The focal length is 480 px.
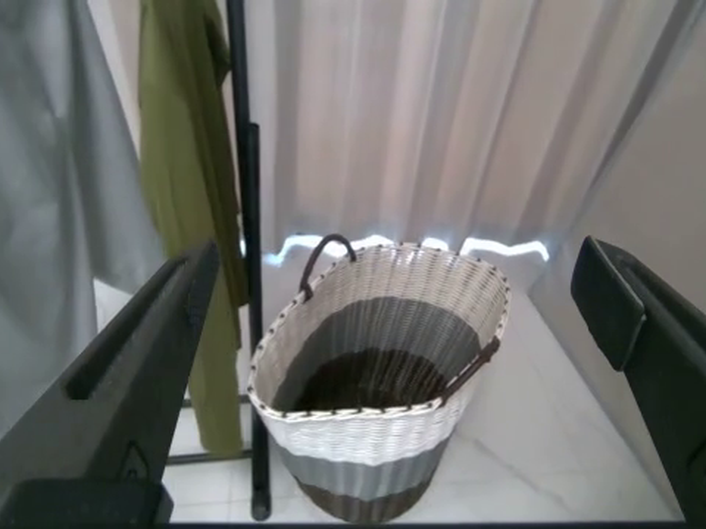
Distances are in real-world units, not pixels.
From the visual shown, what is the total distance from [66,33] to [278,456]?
86.1 cm

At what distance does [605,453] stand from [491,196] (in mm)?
831

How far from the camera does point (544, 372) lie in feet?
4.21

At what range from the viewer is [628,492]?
1063mm

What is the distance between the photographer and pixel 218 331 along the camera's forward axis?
1.924 feet

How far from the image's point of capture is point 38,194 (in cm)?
65.7

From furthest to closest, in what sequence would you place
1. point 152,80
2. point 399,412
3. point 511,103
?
point 511,103, point 399,412, point 152,80

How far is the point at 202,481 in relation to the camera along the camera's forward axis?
3.238 feet

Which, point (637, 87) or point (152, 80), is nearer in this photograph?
point (152, 80)

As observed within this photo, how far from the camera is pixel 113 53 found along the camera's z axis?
1181mm

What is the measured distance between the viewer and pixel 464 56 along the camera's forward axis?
1.25 meters

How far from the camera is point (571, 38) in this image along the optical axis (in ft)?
4.12

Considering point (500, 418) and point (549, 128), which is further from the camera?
point (549, 128)

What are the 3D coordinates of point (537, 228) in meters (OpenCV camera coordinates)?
(0.665, -0.132, 1.700)

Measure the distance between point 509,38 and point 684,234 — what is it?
0.65 meters

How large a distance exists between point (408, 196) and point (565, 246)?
1.692ft

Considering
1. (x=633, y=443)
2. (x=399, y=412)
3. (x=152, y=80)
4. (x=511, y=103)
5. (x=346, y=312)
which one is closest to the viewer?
(x=152, y=80)

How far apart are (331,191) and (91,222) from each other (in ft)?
2.75

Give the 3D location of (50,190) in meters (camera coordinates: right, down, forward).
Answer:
(-0.423, -0.104, 0.666)

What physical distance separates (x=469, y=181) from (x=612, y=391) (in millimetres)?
726

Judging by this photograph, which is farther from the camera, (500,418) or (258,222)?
(500,418)

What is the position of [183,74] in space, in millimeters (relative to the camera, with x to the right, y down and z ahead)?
(-149, -167, 415)

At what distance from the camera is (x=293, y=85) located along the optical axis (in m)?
1.25
